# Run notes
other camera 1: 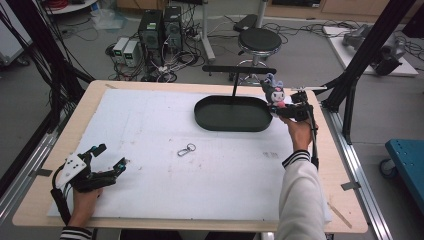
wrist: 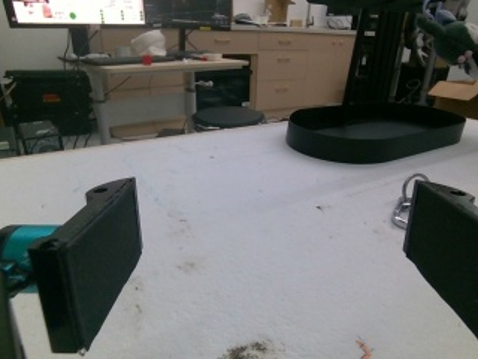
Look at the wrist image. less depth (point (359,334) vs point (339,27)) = point (359,334)
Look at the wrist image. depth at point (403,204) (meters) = 0.283
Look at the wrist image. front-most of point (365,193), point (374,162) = point (365,193)
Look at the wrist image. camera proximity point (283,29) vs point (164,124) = point (164,124)
